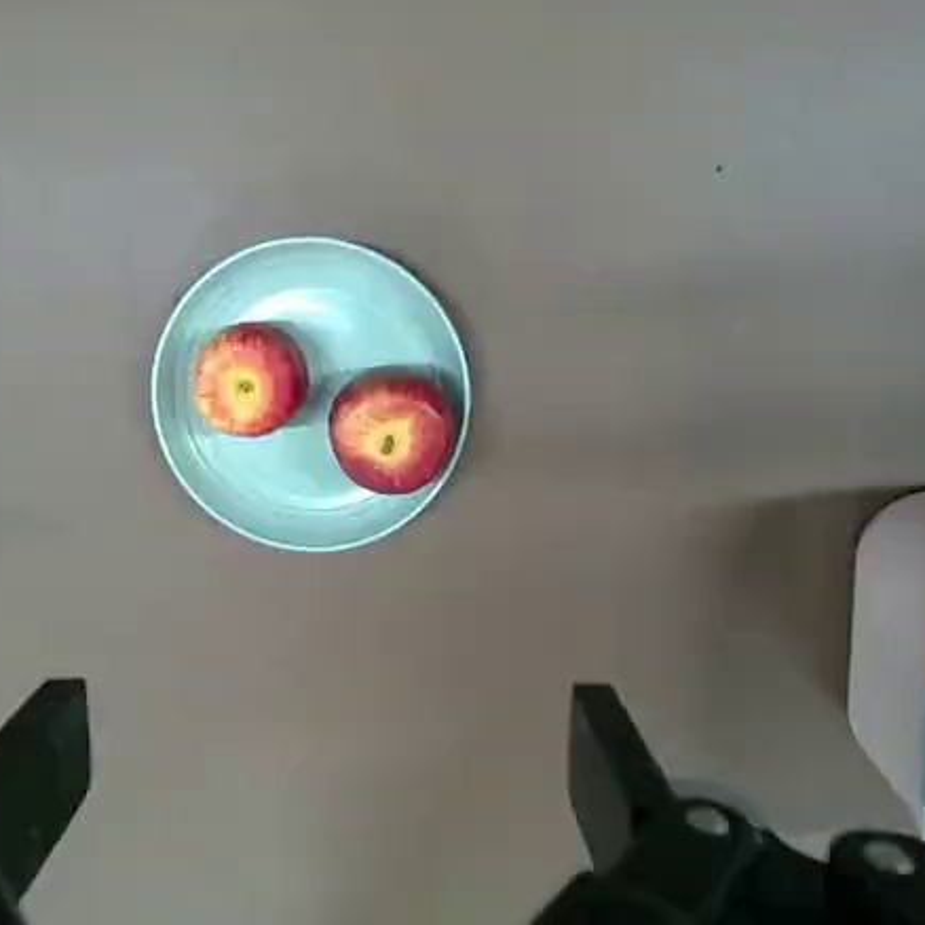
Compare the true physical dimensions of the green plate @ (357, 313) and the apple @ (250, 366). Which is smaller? the apple
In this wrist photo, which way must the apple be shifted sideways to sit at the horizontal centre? right
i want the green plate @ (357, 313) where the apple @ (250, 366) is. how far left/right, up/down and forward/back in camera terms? left: 6.0 cm, then down: 3.7 cm, then back: 4.9 cm
